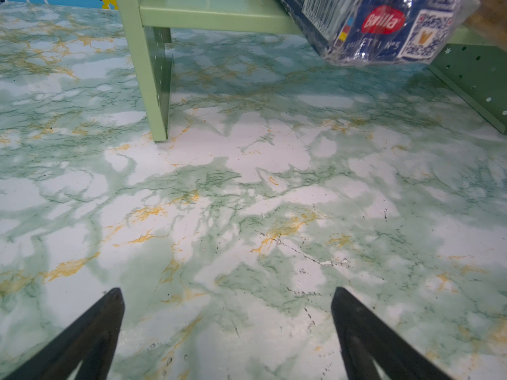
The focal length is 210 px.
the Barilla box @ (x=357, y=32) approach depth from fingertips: 6 cm
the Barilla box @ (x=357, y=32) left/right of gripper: right
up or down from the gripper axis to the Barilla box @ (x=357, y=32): up
